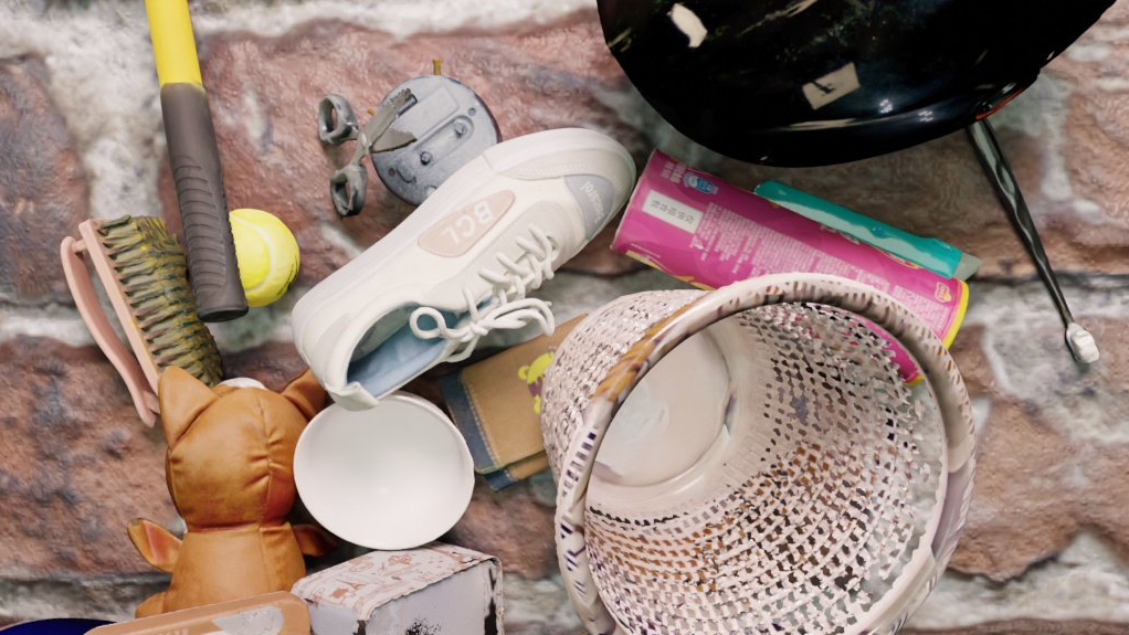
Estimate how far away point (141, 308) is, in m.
0.67
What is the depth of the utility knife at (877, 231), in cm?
65.5
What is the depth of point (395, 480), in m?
0.66
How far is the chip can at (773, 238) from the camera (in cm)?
63.7
